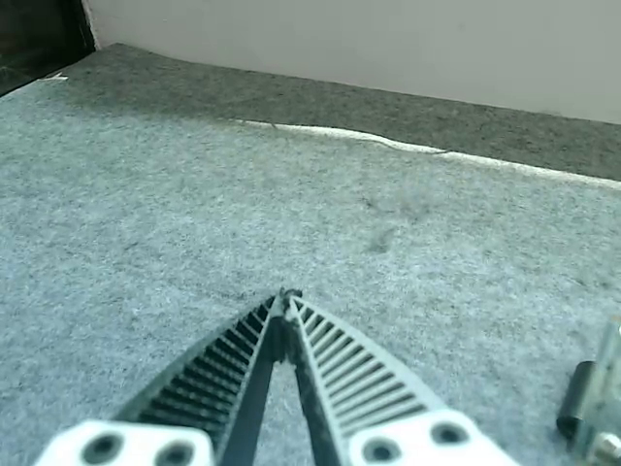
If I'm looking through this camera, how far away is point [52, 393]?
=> approximately 0.217 m
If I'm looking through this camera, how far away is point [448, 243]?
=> approximately 0.287 m
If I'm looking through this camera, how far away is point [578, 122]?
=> approximately 0.398 m
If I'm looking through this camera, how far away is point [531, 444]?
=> approximately 0.194 m
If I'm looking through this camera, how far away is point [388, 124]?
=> approximately 0.401 m
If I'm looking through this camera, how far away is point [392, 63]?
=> approximately 0.439 m
